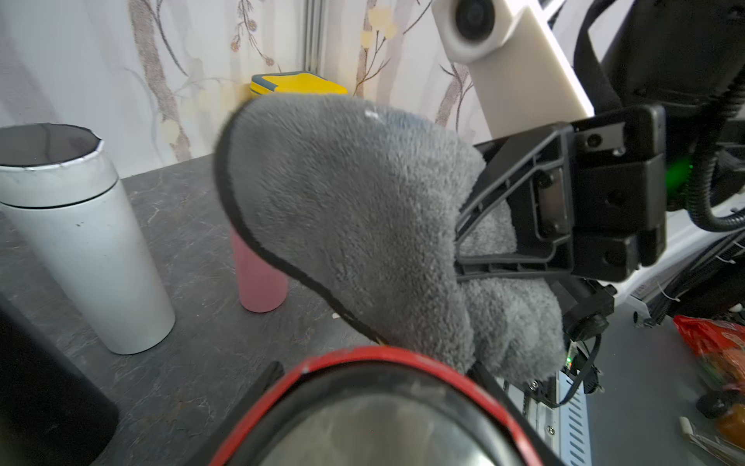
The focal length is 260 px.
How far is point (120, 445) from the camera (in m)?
0.239
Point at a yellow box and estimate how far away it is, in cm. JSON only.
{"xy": [296, 81], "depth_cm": 66.0}
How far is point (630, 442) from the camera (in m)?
0.362
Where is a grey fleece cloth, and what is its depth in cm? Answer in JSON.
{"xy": [345, 181], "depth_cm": 8.9}
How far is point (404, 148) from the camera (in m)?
0.087
